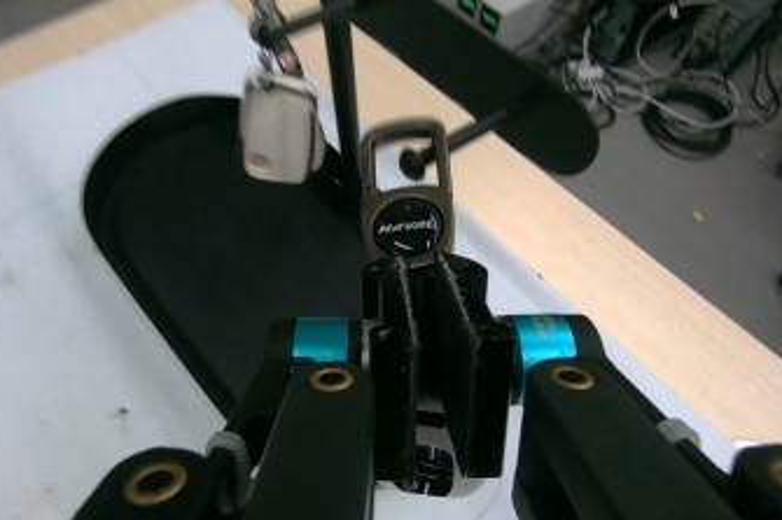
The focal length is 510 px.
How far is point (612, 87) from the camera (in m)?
1.294
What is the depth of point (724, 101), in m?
1.264
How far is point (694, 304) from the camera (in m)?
0.332
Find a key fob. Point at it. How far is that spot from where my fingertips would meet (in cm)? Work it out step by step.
Where the fingertips would meet: at (406, 308), depth: about 11.2 cm
Key fob: at (281, 134), depth: about 25.7 cm
Ahead = object depth - fingertip depth = 25.7 - 11.2 = 14.5 cm
Right of the fingertips: about -5.2 cm
Down from the fingertips: about -8.0 cm
Total distance = sqrt(ahead^2 + right^2 + down^2) = sqrt(14.5^2 + (-5.2)^2 + (-8.0)^2) = 17.4 cm
